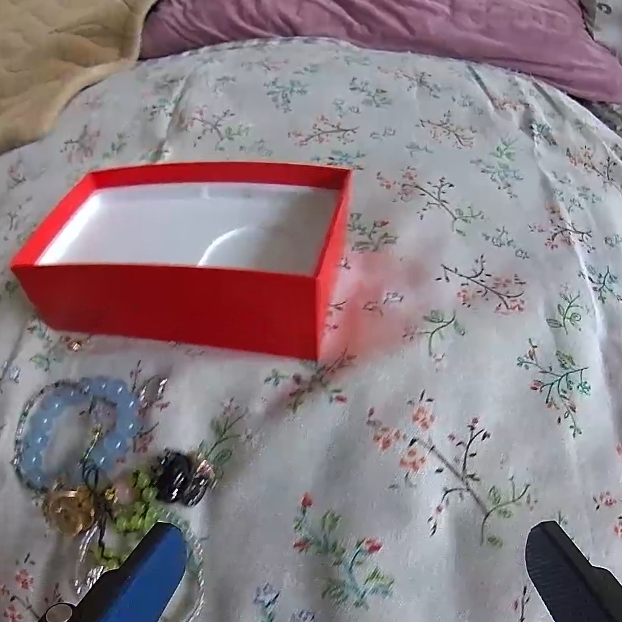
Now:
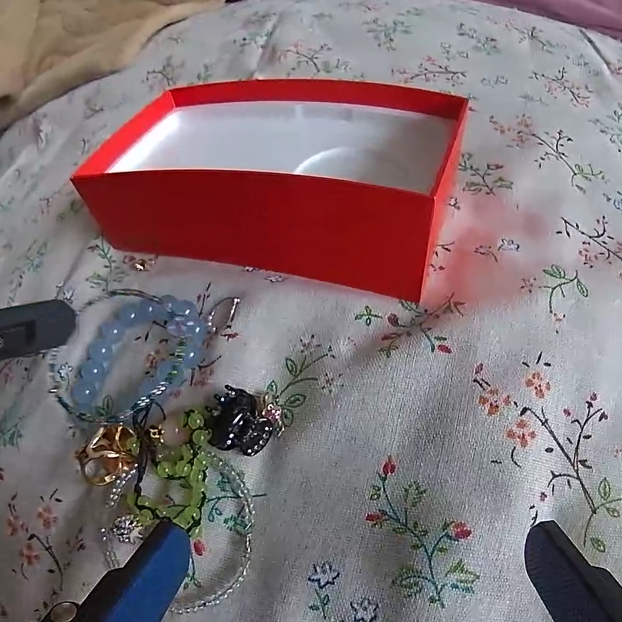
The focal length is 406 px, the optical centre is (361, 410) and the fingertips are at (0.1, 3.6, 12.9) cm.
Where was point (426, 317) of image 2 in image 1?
[324, 372]
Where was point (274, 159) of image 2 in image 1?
[185, 242]
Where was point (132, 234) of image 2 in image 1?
[67, 317]
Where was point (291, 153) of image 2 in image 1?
[200, 233]
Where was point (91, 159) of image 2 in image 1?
[24, 247]
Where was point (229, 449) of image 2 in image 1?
[174, 502]
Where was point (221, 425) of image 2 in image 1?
[164, 483]
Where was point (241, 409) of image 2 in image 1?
[181, 468]
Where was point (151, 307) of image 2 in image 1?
[88, 386]
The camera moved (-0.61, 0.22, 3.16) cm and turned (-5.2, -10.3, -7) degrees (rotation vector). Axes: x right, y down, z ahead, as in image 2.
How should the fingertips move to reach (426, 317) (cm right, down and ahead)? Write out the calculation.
Same point in image 1: (324, 372)
Lens distortion: too large to triangulate
Depth ≈ 16.0 cm
Right of the camera = (x - centre x) · depth / focal length = (426 - 361) · 16.0 / 406 = 2.6 cm
Down from the camera = (y - centre y) · depth / focal length = (317 - 410) · 16.0 / 406 = -3.7 cm
From the fingertips = (right, down, depth) - fingertips = (2.6, -3.7, 16.0) - (0.1, 3.6, 12.9) = (2.5, -7.3, 3.1) cm
Would closing now pinch that exact spot? no
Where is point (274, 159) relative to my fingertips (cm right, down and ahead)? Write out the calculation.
Same point in image 1: (185, 242)
Lens distortion: too large to triangulate
Depth ≈ 16.0 cm
Right of the camera ≈ -4.1 cm
Down from the camera ≈ -11.7 cm
From the fingertips = (right, down, depth) - fingertips = (-4.1, -11.7, 16.0) - (0.1, 3.6, 12.9) = (-4.2, -15.3, 3.1) cm
Would closing now pinch that exact spot? no
